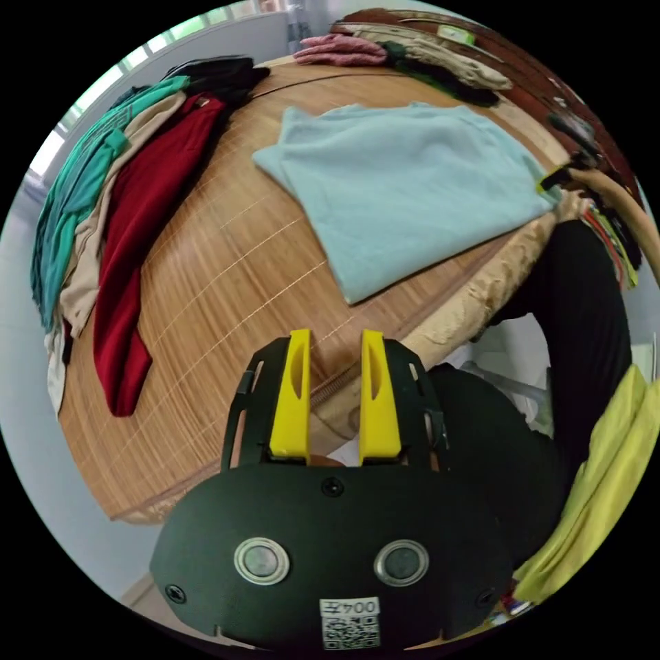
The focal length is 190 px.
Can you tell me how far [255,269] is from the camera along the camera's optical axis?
210mm

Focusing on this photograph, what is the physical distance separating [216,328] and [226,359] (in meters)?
0.04

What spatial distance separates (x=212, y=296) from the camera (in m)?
0.21

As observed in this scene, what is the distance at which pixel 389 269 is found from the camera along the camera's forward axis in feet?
0.61

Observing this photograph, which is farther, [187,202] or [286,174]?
[187,202]

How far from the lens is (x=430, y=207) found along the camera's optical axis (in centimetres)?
18.5

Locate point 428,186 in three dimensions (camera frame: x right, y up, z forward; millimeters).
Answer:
(125, 193, 188)

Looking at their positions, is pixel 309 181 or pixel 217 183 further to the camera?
pixel 217 183

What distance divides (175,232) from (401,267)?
341 mm

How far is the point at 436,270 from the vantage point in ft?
0.66

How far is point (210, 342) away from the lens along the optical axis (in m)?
0.20

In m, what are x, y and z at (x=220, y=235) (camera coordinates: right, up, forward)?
(-0.152, 0.137, 0.218)

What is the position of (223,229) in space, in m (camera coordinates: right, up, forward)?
(-0.150, 0.147, 0.219)

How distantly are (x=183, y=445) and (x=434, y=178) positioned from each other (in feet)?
1.62

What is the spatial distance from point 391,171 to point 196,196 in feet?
1.02

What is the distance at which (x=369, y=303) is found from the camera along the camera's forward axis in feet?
0.66

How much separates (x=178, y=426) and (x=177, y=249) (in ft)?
0.83

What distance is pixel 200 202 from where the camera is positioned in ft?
0.75

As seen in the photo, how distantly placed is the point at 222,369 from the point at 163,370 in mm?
107

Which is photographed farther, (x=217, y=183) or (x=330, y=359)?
(x=217, y=183)

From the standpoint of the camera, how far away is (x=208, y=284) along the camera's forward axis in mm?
211
